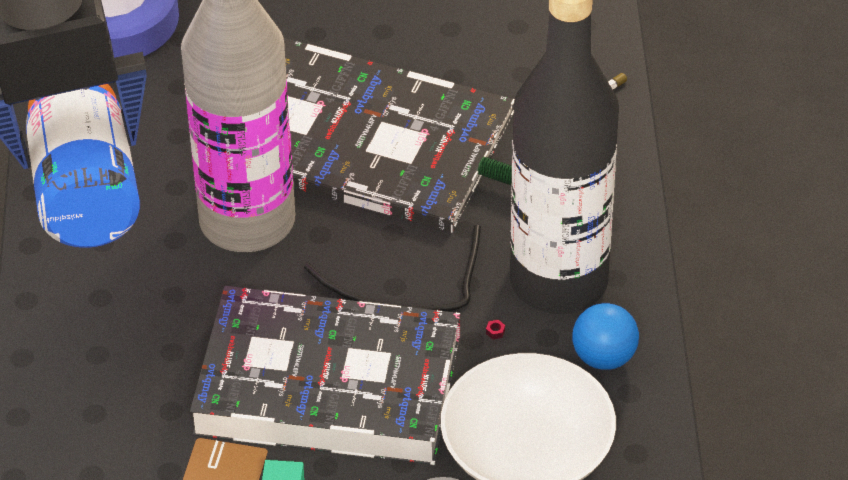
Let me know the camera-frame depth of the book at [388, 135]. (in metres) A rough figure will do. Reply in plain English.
The camera depth at the book at [388, 135] is 2.2 meters.
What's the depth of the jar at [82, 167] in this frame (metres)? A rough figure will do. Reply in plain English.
The jar at [82, 167] sits 1.9 meters from the camera.
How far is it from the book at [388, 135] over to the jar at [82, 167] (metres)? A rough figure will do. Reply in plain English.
Taking depth into account, the book at [388, 135] and the jar at [82, 167] are 0.4 meters apart.
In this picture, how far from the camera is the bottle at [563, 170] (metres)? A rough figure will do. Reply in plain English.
The bottle at [563, 170] sits 2.0 meters from the camera.
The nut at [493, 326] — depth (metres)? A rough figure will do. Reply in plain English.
In camera coordinates, the nut at [493, 326] has a depth of 2.1 meters.
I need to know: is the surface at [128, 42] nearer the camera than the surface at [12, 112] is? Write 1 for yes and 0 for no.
0
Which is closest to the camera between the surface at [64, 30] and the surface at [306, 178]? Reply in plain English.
When the surface at [64, 30] and the surface at [306, 178] are compared by distance to the camera, the closer is the surface at [64, 30].
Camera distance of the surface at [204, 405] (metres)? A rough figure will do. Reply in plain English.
The camera is separated from the surface at [204, 405] by 2.0 meters.
